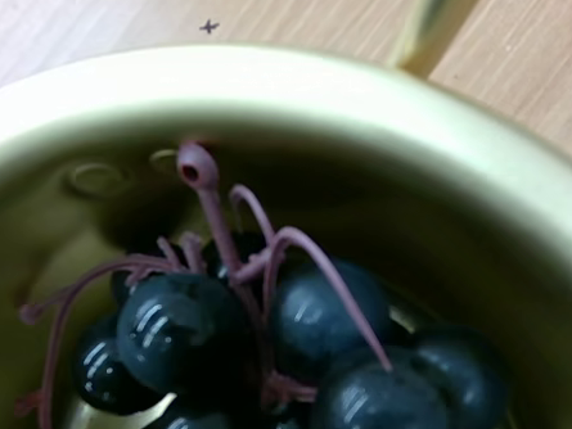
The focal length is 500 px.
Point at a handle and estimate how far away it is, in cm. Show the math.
Pixel: (446, 0)
Endpoints: (415, 3), (457, 30)
Apparent span = √((457 - 415)² + (30 - 3)²) = 50 px
True span ≈ 1.5 cm
Distance = focal length × true span / apparent span = 500 × 1.5 / 50 = 15.0 cm
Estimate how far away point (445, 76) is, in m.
0.14
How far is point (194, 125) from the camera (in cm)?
7.3
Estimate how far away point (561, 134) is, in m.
0.13
